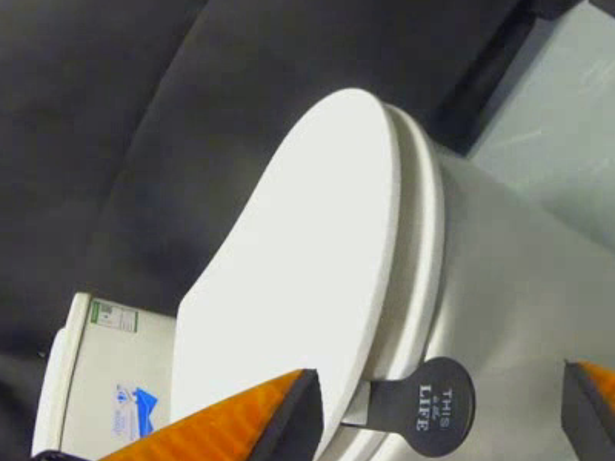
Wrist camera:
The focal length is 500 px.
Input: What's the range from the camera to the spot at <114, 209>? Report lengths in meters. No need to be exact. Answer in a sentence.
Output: From the viewpoint of this photo, the spot at <114, 209> is 1.05 m away.
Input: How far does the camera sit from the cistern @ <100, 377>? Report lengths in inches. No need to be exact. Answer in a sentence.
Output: In camera coordinates, the cistern @ <100, 377> has a depth of 23 in.
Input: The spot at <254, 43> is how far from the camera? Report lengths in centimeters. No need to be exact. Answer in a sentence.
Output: The spot at <254, 43> lies at roughly 86 cm from the camera.
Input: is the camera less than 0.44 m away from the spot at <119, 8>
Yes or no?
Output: No.
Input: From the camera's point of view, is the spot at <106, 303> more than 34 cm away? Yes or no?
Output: Yes.
